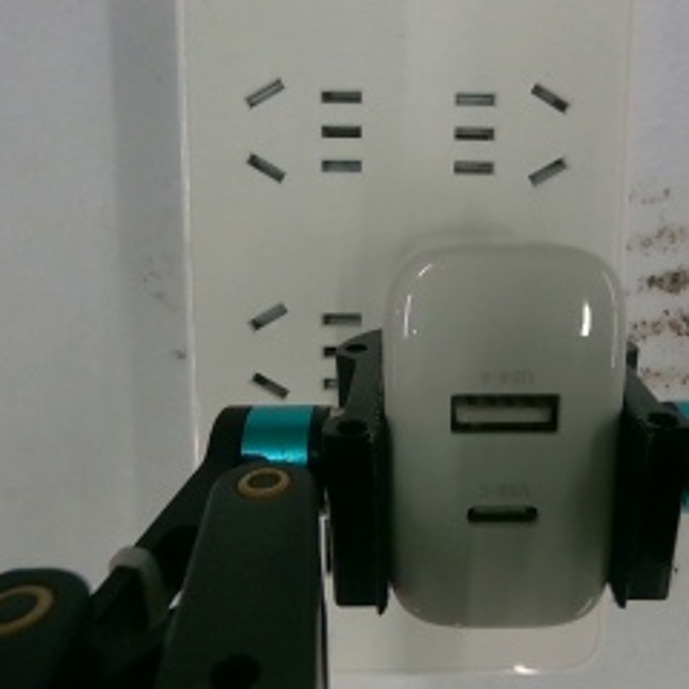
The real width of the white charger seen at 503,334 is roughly 30 millimeters.
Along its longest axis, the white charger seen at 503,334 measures 53 millimeters.
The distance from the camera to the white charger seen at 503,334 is 81 millimeters.
